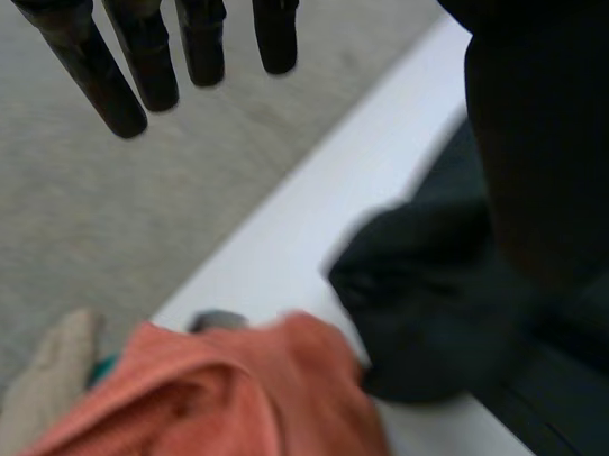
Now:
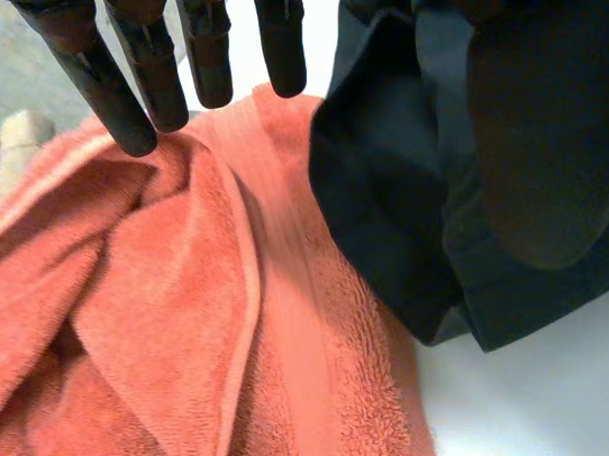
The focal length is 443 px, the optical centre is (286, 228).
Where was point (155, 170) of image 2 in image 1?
[202, 387]
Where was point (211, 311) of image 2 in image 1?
out of view
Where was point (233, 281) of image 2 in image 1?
out of view
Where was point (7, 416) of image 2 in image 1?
out of view
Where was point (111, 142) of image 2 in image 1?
[177, 369]
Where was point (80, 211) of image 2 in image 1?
[135, 419]
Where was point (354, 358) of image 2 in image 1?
out of view
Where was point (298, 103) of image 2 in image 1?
[320, 334]
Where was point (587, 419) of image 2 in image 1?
out of view
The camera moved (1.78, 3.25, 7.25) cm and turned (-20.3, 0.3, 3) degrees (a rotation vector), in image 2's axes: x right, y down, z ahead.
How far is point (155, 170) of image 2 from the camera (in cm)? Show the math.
Same point in image 1: (202, 387)
Lens distortion: small
Corrected for the turn = (202, 387) rotated by (20.3, -0.3, -3) degrees = (209, 228)
Parallax in y = 228 - 170 = 58 px
Pixels from centre = 228 - 228 = 0 px
Depth = (focal length * move down - pixels from centre * move ahead) / parallax = (443 * 3.25 - 0 * 7.25) / 58 = (1439.75 - 0) / 58 = 1439.75 / 58 = 24.8 cm
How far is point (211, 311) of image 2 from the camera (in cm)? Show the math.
Same point in image 1: out of view, so can't triangulate
Estimated depth ~ 23.4 cm
